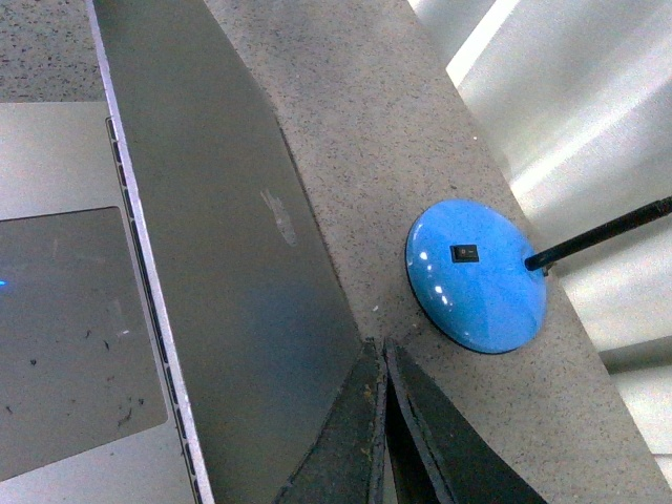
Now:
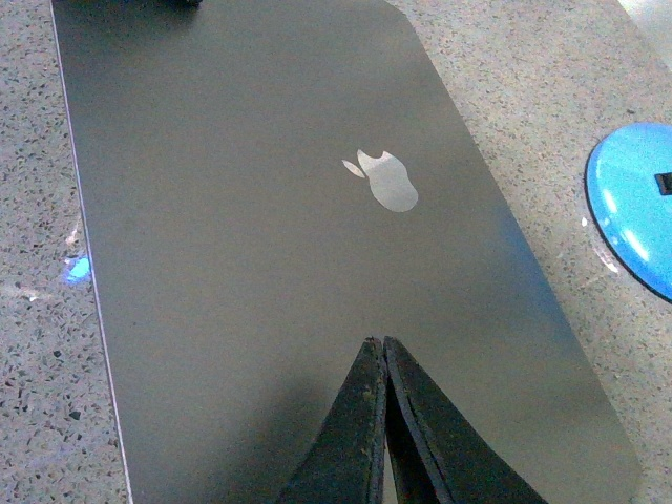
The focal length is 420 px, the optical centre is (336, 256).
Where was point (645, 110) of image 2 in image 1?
[465, 186]
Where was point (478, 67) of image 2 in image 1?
[328, 145]
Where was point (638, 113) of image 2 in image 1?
[459, 189]
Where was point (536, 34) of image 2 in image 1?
[384, 116]
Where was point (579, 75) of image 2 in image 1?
[415, 154]
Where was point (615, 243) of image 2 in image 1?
[421, 298]
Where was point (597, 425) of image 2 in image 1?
hidden
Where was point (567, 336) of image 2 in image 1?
hidden
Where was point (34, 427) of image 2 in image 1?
out of view
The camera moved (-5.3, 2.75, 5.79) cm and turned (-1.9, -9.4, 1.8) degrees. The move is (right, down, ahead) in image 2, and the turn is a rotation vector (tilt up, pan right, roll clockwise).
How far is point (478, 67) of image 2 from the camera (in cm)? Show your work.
Match in image 1: (328, 145)
Lens distortion: small
Without the rotation = (328, 145) rotated by (1.9, 9.4, -1.8) degrees = (394, 128)
Parallax in x = 394 - 478 = -84 px
Pixels from centre = 394 - 336 = 58 px
Depth = (focal length · move right - pixels from centre · move ahead) / parallax = (420 · (-5.3) - 58 · 5.79) / (-84) = (-2226 - 335.82) / (-84) = -2561.82 / (-84) = 30.5 cm
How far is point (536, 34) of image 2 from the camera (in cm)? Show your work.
Match in image 1: (384, 116)
Lens distortion: small
Without the rotation = (384, 116) rotated by (1.9, 9.4, -1.8) degrees = (452, 93)
Parallax in x = 452 - 536 = -84 px
Pixels from centre = 452 - 336 = 116 px
Depth = (focal length · move right - pixels from centre · move ahead) / parallax = (420 · (-5.3) - 116 · 5.79) / (-84) = (-2226 - 671.64) / (-84) = -2897.64 / (-84) = 34.5 cm
